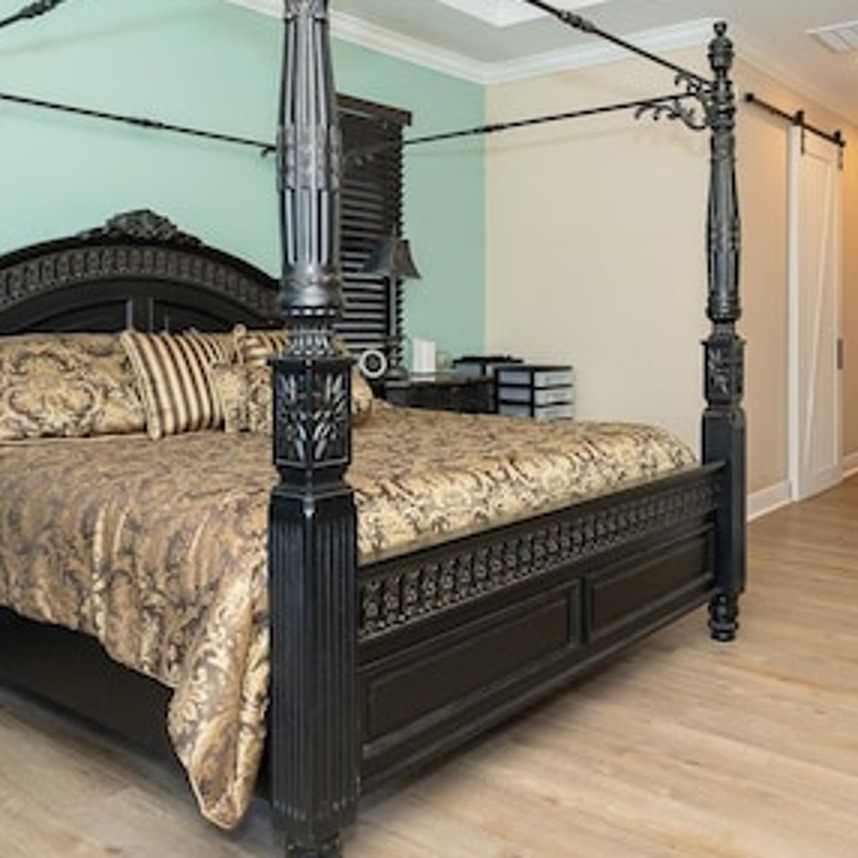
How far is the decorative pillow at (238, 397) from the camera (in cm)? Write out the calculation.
Edges: (242, 363), (242, 432)
Real size ~ 25.3 cm
Size in pixels = 432 - 363 = 69 px
Focal length ~ 920 px
Depth = focal length * real size / size in pixels = 920 * 25.3 / 69 = 337.3 cm
